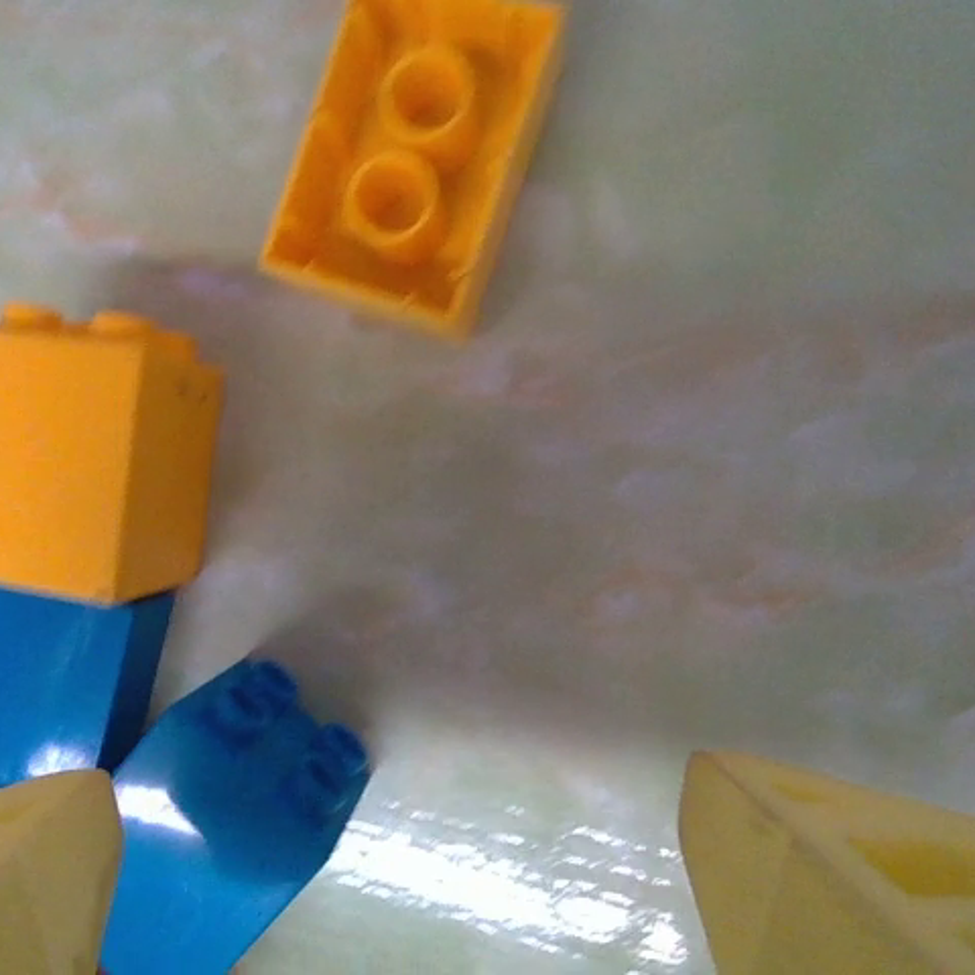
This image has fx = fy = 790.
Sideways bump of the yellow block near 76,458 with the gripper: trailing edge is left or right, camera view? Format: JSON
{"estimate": "right"}
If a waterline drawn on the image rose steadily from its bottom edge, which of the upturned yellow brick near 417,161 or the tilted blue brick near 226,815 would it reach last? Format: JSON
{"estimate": "the upturned yellow brick"}
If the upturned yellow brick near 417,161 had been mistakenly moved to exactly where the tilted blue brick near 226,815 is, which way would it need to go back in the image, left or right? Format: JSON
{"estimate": "right"}
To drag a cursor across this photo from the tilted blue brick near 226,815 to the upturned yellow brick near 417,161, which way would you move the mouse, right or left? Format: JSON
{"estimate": "right"}
